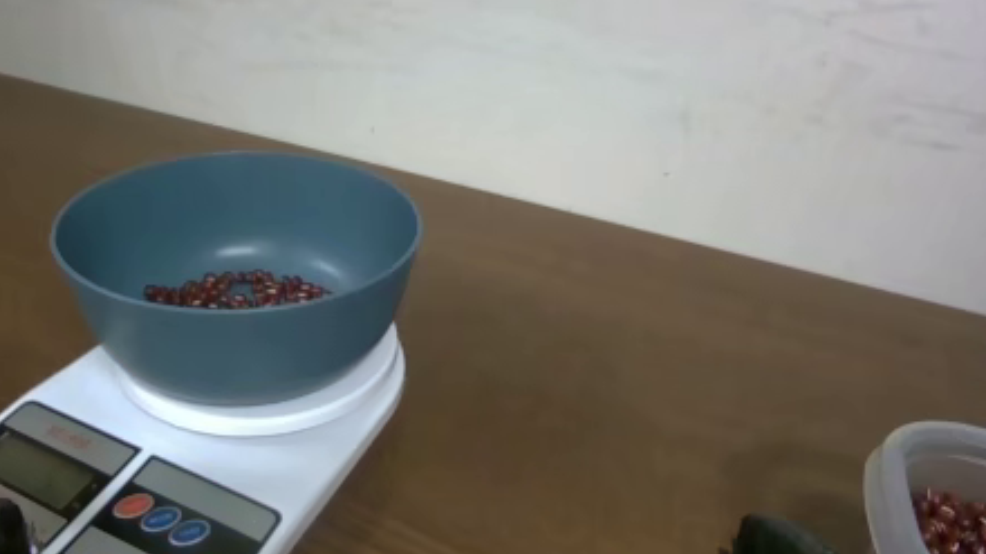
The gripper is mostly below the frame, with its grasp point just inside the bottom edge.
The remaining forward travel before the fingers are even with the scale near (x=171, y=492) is 16.3 centimetres.
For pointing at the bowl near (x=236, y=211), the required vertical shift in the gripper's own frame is down.
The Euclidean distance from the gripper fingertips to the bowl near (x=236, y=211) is 33.7 centimetres.
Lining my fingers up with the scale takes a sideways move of 9.0 centimetres to the left.
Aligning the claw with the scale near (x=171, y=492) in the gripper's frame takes 9.0 centimetres to the left and 13.4 centimetres down.
